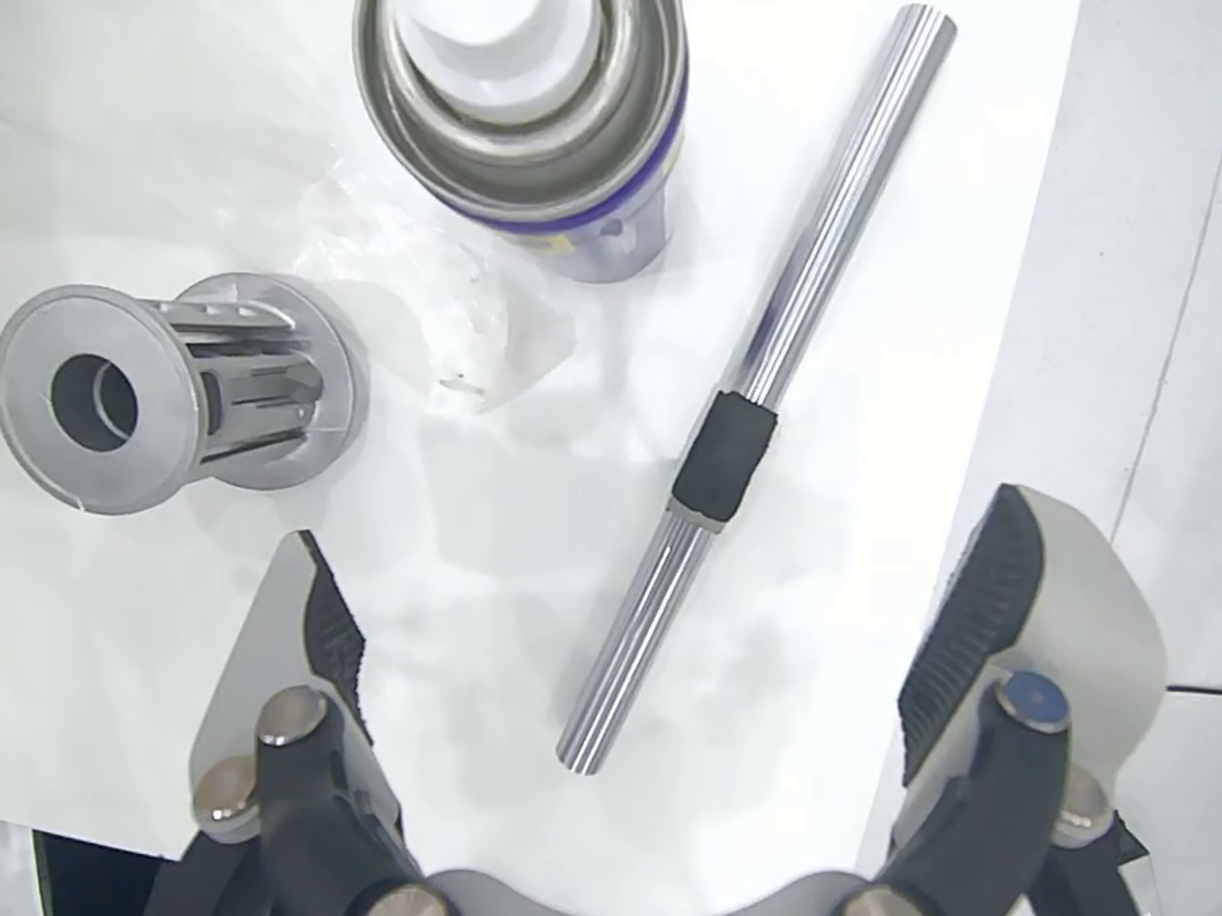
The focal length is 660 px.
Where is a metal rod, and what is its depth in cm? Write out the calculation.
Position in the image: (762, 390)
Opposite edges: (574, 770), (936, 9)
Size in the image = sqrt((936 - 574)^2 + (770 - 9)^2) = 843 px
True size: about 23.5 cm
Depth = focal length * true size / size in the image = 660 * 23.5 / 843 = 18.4 cm
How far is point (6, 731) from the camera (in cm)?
21.9
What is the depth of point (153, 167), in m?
0.176
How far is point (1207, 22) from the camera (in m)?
0.704
